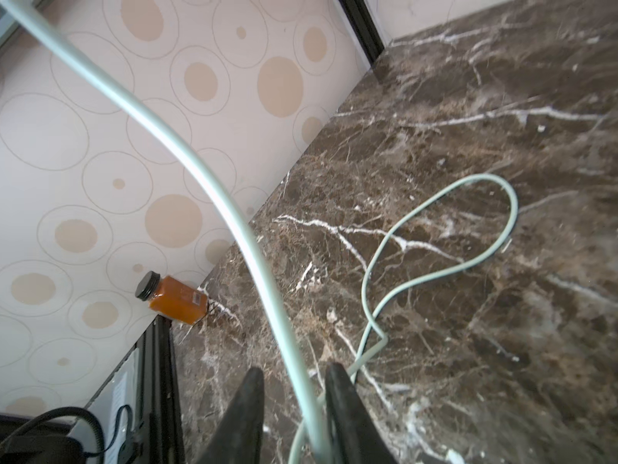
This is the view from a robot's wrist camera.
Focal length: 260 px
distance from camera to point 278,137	56 centimetres.
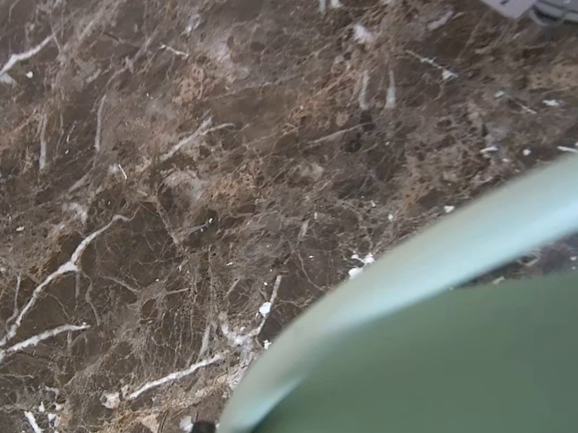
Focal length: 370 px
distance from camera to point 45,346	27 centimetres.
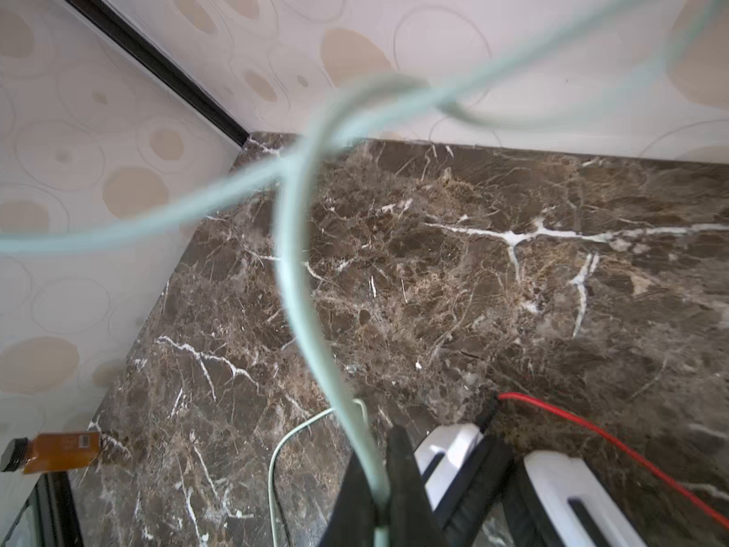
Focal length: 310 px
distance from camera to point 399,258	36 centimetres.
